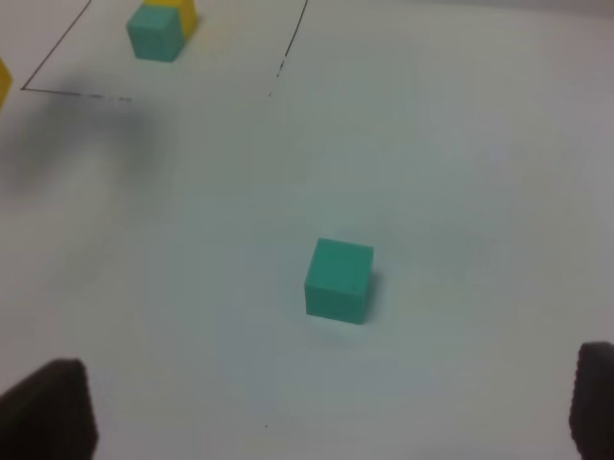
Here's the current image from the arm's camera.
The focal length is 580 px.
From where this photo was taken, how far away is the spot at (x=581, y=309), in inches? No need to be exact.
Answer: About 17 inches
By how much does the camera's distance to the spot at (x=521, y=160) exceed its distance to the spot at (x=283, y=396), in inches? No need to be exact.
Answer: About 5 inches
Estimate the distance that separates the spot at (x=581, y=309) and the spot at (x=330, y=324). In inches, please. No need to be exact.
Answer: About 7 inches
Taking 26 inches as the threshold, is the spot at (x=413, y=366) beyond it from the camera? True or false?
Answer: False
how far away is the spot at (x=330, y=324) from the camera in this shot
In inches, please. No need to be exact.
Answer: About 16 inches
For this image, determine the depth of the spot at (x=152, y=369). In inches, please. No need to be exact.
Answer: About 16 inches
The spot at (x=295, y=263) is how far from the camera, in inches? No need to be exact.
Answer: About 18 inches
